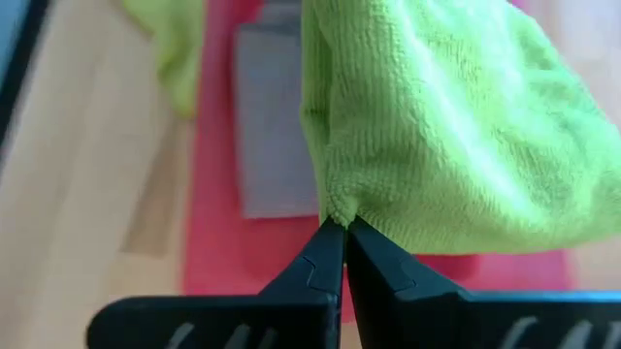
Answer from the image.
The picture puts the grey cloth @ (274, 137) at a depth of 0.23 m.
The picture puts point (100, 130) at a depth of 0.23 m.
The picture puts point (201, 242) at a depth of 0.22 m.
The picture puts point (150, 24) at a depth of 0.25 m.
The picture puts point (40, 65) at a depth of 0.24 m.
